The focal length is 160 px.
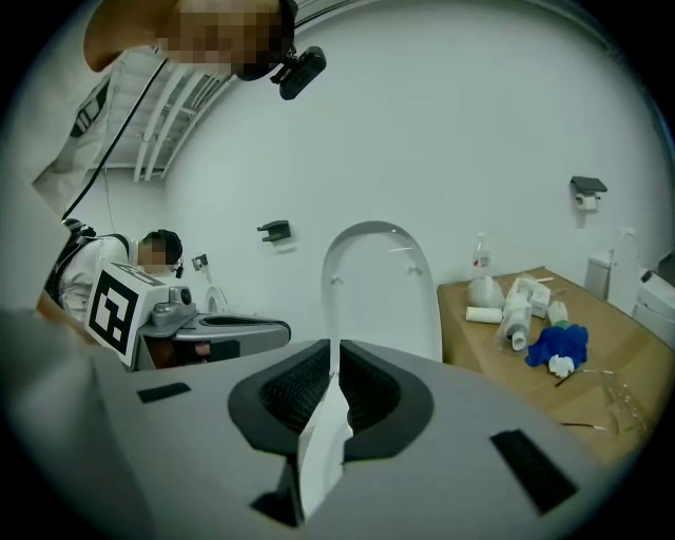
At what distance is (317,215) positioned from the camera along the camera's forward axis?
0.79 metres

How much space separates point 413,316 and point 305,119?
107.0cm

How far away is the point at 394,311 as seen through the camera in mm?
486

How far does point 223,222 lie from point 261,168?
1.866 ft

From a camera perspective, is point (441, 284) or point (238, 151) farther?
point (238, 151)

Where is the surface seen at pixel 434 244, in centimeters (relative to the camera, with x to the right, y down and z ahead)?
(42.3, -9.3, 61.3)

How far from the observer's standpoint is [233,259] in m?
1.15

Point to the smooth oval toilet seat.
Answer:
(380,290)

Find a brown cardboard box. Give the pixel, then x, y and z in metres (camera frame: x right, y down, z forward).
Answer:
(474,343), at (0.328, 0.183, 0.283)

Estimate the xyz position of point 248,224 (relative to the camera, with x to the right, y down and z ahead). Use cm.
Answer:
(-59.6, -28.8, 99.8)

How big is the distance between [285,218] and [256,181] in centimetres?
34.5

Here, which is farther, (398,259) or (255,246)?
(255,246)

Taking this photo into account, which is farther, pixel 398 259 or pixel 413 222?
pixel 413 222

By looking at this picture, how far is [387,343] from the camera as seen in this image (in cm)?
49.9

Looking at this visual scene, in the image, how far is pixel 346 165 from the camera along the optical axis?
26.56 inches

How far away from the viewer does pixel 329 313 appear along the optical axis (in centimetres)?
54.3

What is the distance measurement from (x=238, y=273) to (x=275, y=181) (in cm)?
76.3

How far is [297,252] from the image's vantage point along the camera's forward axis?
890mm

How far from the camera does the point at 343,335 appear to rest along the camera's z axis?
1.805 feet
